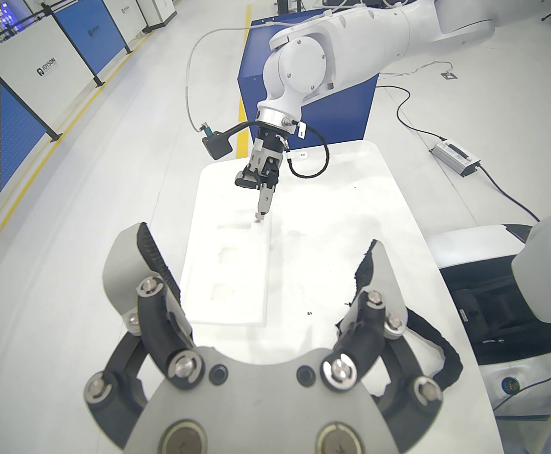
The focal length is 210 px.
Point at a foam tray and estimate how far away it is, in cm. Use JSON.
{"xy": [227, 274], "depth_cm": 47.7}
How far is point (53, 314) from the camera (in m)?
1.238
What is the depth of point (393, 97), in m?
1.754
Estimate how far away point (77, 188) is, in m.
1.859
